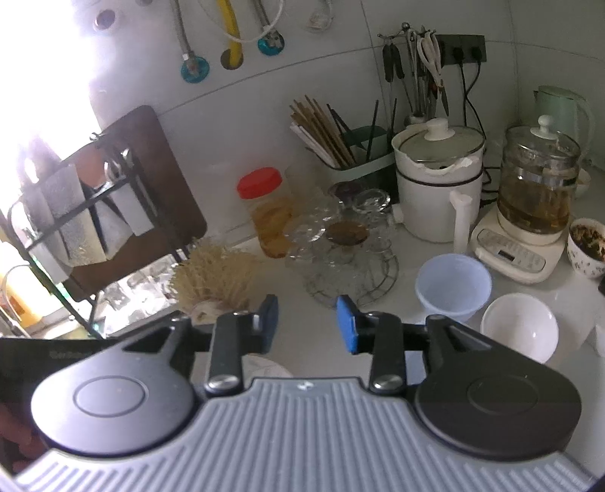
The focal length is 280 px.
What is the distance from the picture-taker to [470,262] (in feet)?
1.263

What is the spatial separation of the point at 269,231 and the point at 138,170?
11.28 inches

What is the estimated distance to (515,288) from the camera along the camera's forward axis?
36.4 centimetres

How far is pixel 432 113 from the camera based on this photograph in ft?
1.746

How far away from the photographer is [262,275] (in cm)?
56.2

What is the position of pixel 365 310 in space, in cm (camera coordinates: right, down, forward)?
(9.3, 11.9, 43.0)

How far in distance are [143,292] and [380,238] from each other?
1.679ft

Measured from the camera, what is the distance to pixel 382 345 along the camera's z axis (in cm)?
7.4

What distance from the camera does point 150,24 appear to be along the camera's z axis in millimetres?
352

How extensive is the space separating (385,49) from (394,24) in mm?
112

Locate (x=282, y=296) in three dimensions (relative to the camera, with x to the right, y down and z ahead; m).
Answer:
(-0.045, 0.110, 0.502)

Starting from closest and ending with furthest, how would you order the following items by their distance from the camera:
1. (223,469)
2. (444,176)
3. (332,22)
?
(223,469) → (444,176) → (332,22)

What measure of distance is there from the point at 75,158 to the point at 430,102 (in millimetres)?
688

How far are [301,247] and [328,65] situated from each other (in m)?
0.390

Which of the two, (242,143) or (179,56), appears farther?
(242,143)

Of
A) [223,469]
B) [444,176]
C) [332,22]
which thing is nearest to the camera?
[223,469]

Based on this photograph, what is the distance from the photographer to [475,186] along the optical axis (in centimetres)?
41.7

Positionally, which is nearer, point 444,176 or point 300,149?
point 444,176

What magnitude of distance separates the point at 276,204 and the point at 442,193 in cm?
30.9

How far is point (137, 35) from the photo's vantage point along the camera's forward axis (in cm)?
35.6

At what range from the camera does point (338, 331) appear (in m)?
0.414

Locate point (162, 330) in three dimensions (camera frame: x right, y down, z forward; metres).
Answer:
(-0.047, 0.031, 0.079)

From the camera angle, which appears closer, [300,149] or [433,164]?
[433,164]
